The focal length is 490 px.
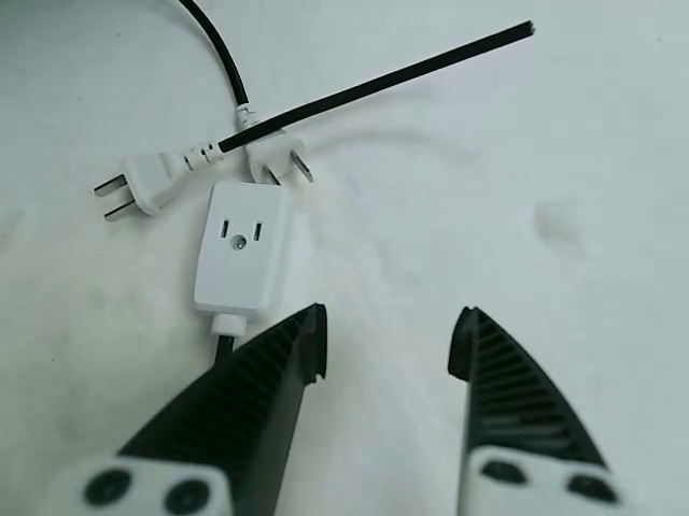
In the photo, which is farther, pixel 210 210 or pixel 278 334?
pixel 210 210

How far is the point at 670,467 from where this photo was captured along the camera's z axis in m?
0.160

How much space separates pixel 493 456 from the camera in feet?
0.262

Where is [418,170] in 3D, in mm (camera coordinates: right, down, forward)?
(33, -34, 200)

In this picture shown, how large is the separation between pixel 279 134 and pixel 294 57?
0.047 metres

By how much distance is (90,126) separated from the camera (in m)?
0.213

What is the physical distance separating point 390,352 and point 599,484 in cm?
10.3

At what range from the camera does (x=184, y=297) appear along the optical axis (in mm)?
185

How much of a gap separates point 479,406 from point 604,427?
3.88 inches

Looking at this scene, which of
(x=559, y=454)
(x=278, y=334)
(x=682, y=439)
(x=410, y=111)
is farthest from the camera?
(x=410, y=111)

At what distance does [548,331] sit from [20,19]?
276mm

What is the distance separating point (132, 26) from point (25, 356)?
0.155 m

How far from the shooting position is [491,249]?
188 mm

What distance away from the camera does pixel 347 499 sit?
0.160m

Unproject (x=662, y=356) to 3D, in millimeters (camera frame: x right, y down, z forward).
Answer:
(114, 36, 172)

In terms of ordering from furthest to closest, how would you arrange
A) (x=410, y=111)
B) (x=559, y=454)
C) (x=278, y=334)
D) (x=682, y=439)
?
(x=410, y=111) > (x=682, y=439) > (x=278, y=334) > (x=559, y=454)

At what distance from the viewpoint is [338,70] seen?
219mm

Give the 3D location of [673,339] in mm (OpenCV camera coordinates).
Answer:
(119, 30, 174)

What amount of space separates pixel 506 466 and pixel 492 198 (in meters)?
0.134

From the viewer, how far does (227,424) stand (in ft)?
0.299

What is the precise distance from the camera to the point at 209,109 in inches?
8.41

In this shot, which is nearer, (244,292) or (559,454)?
(559,454)
